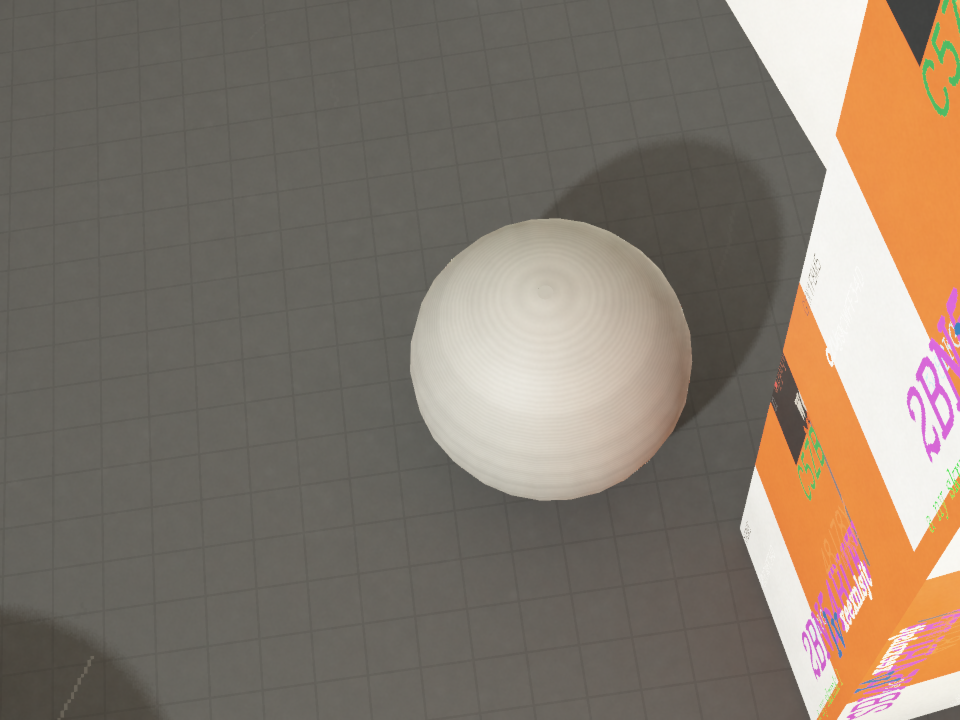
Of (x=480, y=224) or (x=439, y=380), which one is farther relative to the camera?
(x=480, y=224)

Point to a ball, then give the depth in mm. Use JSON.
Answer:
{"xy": [551, 359], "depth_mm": 272}

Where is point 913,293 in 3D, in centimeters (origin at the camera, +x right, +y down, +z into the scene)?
(5.0, -0.8, 17.0)

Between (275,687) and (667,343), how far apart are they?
10.7 centimetres

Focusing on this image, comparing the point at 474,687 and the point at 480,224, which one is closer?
the point at 474,687

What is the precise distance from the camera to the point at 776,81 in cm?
35.9

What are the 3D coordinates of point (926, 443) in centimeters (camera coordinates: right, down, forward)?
(5.4, 1.0, 18.0)

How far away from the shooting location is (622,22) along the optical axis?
0.372 m

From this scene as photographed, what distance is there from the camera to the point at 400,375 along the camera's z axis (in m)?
0.333

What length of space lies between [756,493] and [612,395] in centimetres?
3.6

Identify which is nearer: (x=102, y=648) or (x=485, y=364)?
(x=485, y=364)

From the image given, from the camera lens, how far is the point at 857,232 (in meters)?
0.184

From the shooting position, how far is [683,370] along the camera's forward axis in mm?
288

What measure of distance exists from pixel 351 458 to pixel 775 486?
0.100m

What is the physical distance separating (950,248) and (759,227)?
189 millimetres

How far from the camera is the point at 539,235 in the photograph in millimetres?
285

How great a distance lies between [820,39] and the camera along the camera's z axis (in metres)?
0.324

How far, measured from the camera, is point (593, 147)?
356 mm
